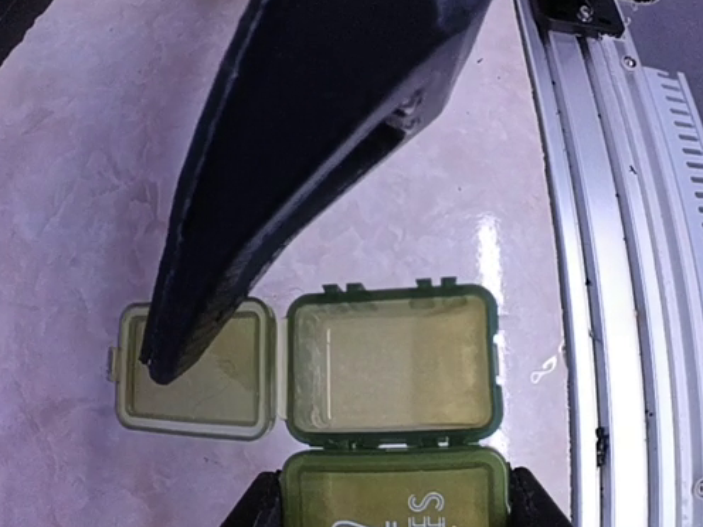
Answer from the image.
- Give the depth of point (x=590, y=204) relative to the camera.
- Approximately 256 mm.
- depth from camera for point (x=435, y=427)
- Approximately 84 mm.
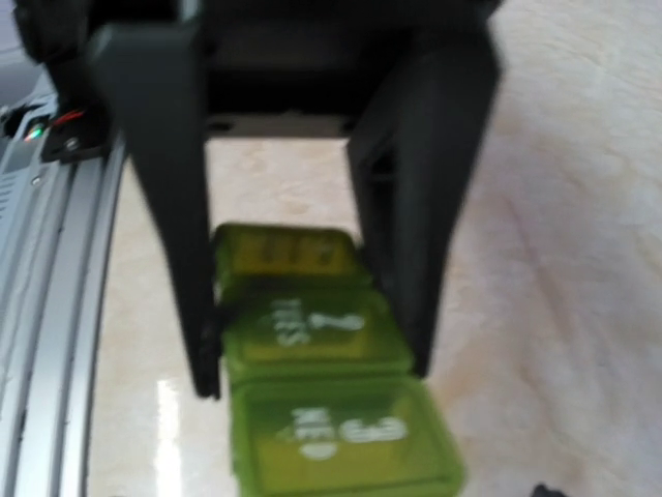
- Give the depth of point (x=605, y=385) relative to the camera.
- Approximately 275 mm.
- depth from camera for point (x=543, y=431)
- Approximately 262 mm.
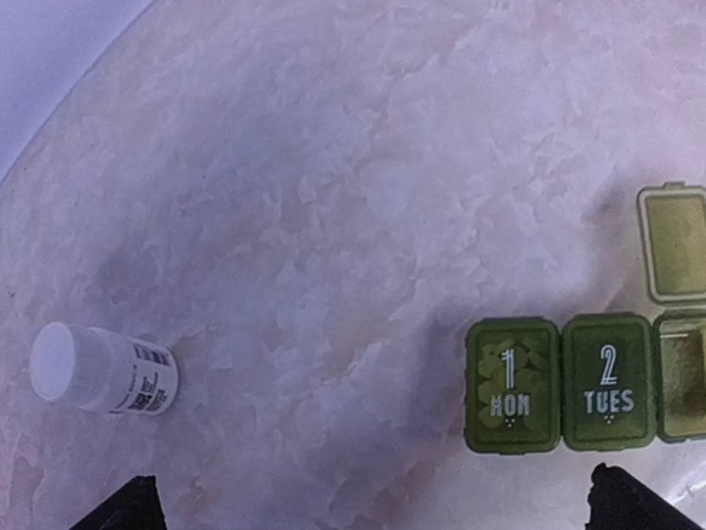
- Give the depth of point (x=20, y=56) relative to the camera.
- Approximately 291 mm.
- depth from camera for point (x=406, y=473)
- Approximately 165 mm.
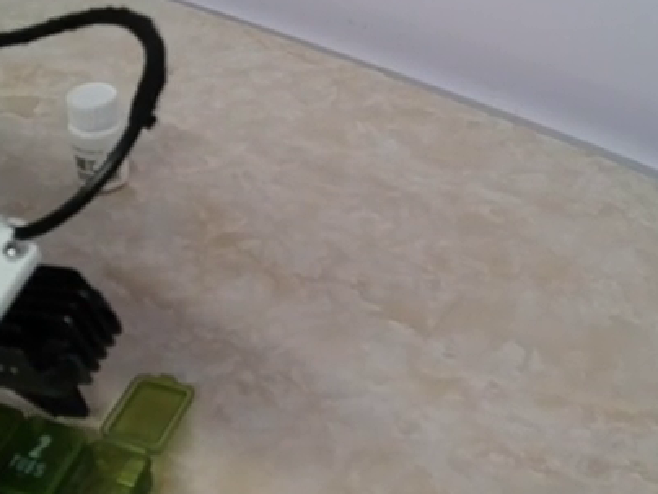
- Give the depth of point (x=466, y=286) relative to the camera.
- Approximately 440 mm.
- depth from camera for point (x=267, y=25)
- Approximately 705 mm.
